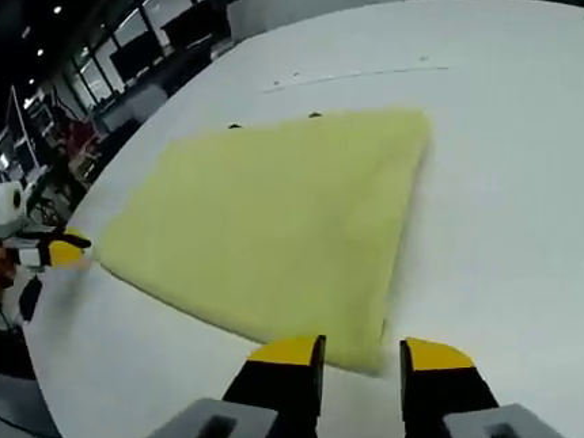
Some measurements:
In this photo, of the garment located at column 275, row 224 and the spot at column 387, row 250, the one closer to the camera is the spot at column 387, row 250.
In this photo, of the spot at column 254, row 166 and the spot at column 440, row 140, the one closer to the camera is the spot at column 440, row 140.
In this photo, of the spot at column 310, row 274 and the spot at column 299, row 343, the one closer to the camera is the spot at column 299, row 343.
